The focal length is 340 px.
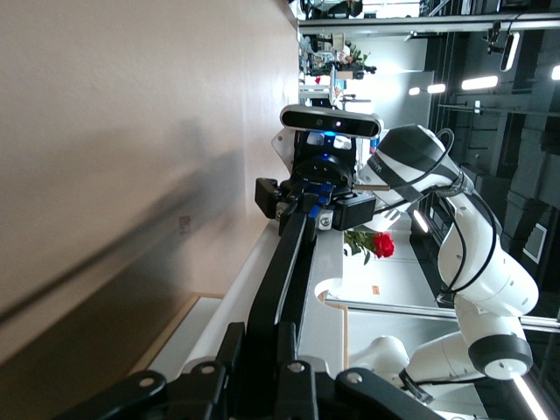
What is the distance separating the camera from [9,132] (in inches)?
7.79

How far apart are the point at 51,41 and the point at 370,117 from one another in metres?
0.27

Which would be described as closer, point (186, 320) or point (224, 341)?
point (224, 341)

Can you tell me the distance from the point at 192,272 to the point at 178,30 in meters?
0.30

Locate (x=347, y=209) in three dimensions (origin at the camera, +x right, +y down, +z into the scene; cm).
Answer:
(6.1, -0.4, 31.7)

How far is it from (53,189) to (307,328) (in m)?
0.19

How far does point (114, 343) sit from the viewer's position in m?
0.30

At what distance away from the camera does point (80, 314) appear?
259 mm

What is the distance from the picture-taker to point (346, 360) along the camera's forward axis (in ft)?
0.62

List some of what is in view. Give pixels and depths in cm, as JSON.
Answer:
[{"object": "handle", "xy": [280, 280], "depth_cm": 18.3}]

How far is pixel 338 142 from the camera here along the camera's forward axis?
1.186 feet

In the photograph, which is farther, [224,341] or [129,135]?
[129,135]

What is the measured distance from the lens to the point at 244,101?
665mm

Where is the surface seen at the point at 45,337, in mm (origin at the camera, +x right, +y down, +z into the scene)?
(-162, 84, 229)

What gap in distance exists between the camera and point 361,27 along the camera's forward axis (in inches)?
49.37

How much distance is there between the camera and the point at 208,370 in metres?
0.12

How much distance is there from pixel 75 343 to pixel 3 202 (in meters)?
0.12

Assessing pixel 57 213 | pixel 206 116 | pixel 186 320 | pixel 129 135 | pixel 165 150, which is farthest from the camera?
pixel 206 116
